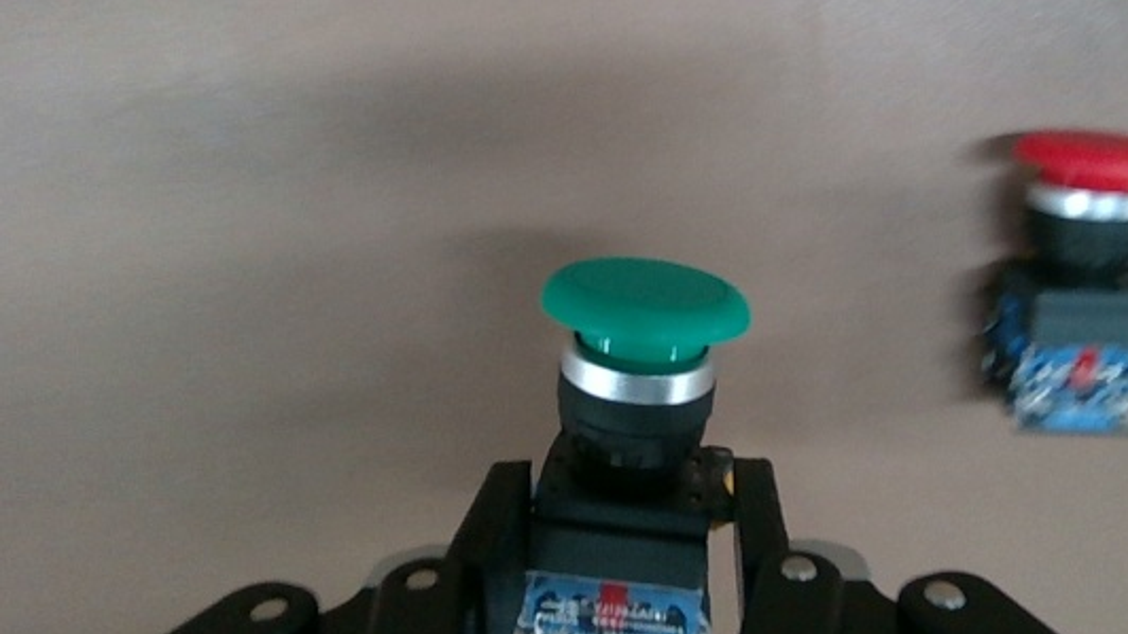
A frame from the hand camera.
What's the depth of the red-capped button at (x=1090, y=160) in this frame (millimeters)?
Around 202 mm.
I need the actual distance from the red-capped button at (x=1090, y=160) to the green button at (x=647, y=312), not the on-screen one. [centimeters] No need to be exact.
Around 12 cm, point to point.
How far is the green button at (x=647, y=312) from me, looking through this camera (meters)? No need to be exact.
It's roughly 0.15 m from the lens.
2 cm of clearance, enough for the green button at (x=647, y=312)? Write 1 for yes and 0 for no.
0
